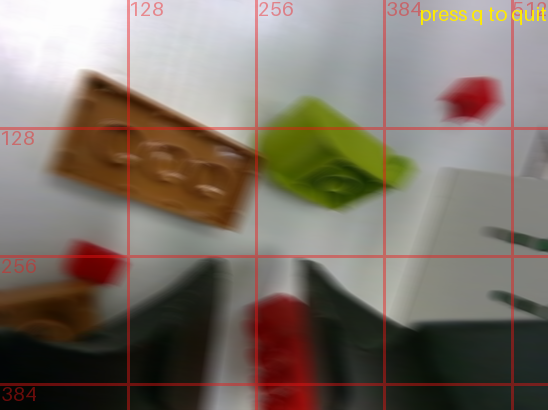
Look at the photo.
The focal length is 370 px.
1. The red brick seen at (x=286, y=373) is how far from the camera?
15.5 centimetres
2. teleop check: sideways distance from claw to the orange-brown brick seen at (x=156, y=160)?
Left: 3.4 centimetres
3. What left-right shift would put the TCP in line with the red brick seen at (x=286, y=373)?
Right: 1.1 centimetres
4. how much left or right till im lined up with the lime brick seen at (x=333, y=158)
Right: 2.8 centimetres
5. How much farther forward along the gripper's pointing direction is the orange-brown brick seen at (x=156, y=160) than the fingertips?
1.4 centimetres
